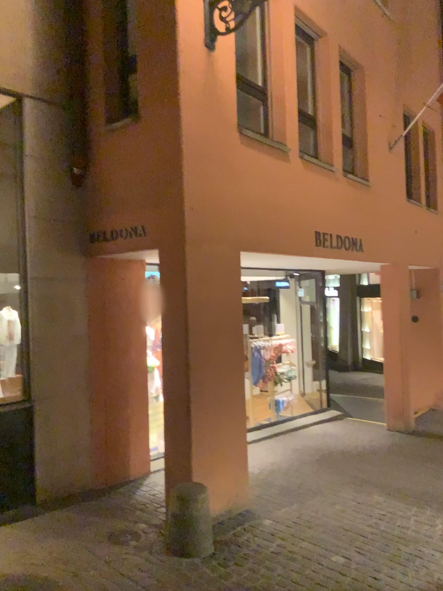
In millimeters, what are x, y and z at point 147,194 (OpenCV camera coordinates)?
(-562, -733, 3793)

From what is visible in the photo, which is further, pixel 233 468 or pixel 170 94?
pixel 233 468

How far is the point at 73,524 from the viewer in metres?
3.62

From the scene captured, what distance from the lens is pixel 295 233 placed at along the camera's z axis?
4.86 meters

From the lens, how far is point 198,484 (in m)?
3.46

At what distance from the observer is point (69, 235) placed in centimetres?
432

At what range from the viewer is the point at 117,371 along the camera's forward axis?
15.4 feet

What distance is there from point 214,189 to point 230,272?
28.0 inches

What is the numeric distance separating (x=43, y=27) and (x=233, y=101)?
1.70 meters

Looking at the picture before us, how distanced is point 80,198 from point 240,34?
6.85 feet

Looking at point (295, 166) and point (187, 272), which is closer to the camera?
point (187, 272)

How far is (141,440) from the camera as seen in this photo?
4.76 metres

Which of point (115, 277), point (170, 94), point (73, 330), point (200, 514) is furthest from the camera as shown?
point (115, 277)

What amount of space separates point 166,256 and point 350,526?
2513 millimetres

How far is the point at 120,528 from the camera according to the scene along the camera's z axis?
3.56 m

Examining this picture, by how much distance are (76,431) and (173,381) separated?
4.18ft

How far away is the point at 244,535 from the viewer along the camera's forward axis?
3.56 meters

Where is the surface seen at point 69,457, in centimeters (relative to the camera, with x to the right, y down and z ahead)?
(-133, 147, 431)

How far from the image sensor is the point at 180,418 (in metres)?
3.68

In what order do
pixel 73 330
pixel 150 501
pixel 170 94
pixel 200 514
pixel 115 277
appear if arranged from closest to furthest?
1. pixel 200 514
2. pixel 170 94
3. pixel 150 501
4. pixel 73 330
5. pixel 115 277

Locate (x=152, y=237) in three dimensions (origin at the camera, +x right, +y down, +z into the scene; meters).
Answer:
(-0.52, -0.39, 3.77)

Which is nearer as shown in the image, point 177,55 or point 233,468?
point 177,55

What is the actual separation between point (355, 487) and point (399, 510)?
20.8 inches
